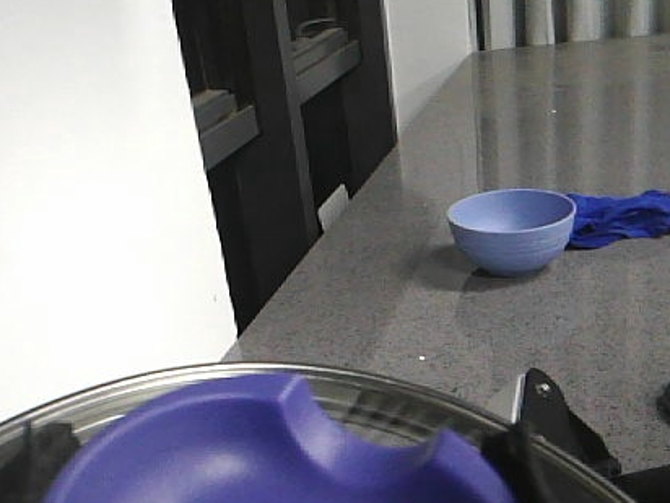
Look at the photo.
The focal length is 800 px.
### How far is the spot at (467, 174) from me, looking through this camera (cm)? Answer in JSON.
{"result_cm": 137.6}

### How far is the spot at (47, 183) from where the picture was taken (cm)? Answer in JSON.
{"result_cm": 58.6}

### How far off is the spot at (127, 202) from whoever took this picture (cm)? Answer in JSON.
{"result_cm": 69.0}

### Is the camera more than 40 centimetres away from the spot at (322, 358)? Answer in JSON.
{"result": true}

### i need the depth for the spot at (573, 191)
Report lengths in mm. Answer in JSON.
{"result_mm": 1232}

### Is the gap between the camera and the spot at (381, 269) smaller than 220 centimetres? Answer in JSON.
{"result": true}

